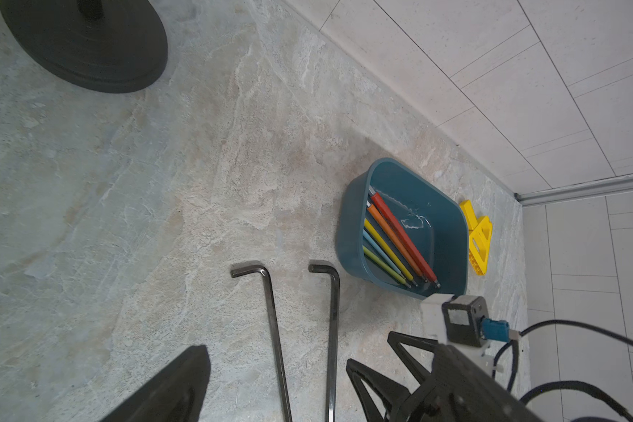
Up or down, in the image from the gripper's camera, to point the fingers at the round black stand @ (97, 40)? up
Do I correct left or right to get aligned with the round black stand? left
What's the range from the camera to the round black stand, in millimeters? Leave out the unit. 208
